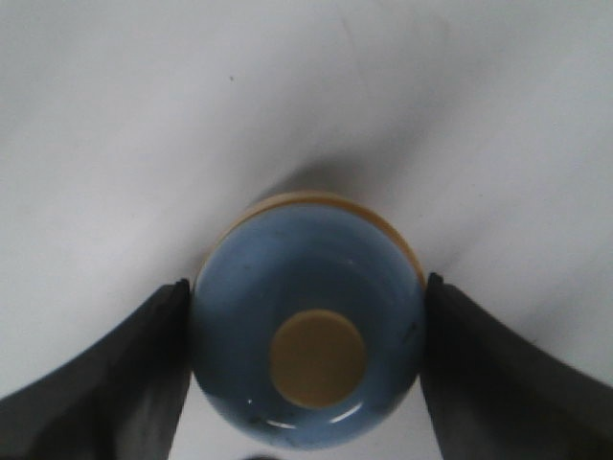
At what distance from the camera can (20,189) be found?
162 millimetres

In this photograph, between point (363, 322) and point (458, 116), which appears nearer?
point (363, 322)

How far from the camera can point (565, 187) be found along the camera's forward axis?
0.17 m

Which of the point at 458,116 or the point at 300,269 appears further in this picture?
the point at 458,116

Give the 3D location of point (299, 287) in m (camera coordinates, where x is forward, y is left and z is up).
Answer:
(0.097, 0.002, -0.016)

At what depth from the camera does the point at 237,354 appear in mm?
98

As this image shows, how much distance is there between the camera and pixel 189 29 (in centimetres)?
16.6

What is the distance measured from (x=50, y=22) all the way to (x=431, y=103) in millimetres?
137

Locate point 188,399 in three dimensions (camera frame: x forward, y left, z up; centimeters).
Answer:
(16.1, 4.0, -6.5)

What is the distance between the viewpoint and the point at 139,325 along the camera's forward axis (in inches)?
3.76

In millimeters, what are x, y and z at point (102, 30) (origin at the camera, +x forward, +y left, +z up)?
(165, 71, 62)

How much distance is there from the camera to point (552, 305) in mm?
167

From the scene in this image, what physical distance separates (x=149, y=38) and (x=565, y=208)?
0.16 metres

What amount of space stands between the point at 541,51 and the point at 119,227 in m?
0.16

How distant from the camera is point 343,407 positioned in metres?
0.10

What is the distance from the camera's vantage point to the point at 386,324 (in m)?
0.10

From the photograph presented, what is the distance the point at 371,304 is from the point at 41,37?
0.15 m

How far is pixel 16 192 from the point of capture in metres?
0.16

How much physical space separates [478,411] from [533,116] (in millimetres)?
118

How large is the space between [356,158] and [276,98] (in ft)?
0.12

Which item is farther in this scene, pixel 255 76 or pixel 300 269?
pixel 255 76
